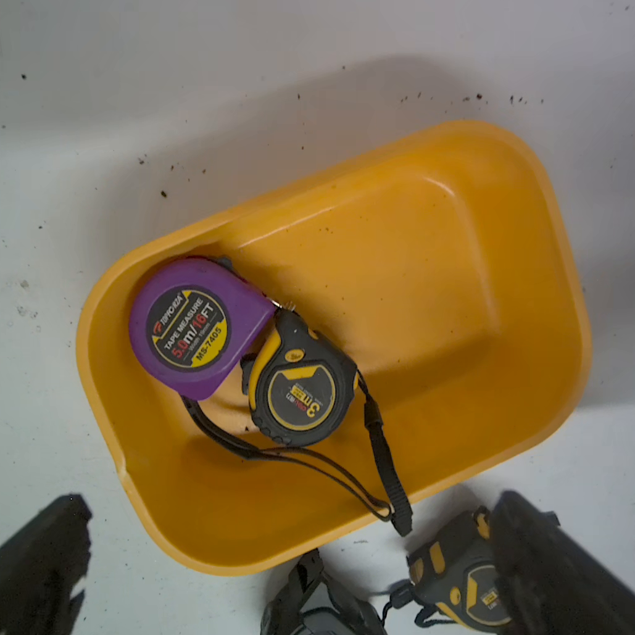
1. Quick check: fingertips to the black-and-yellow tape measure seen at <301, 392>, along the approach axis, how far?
118mm.
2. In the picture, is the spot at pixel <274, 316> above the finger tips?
Yes.
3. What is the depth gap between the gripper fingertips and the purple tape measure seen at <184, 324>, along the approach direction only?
126mm.
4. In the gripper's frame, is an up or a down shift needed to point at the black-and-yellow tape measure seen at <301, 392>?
Down.
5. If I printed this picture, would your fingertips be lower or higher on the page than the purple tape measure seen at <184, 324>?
Lower.
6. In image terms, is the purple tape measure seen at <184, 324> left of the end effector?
Yes.
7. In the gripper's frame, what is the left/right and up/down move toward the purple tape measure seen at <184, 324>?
56mm to the left; 33mm down.
